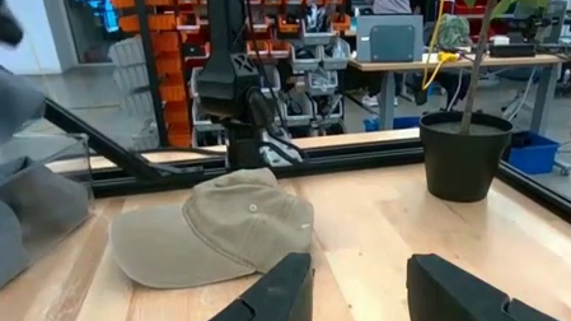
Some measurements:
The beige hat lies at roughly 400 mm from the camera.
Physically, the beige hat is about 195 mm in length.
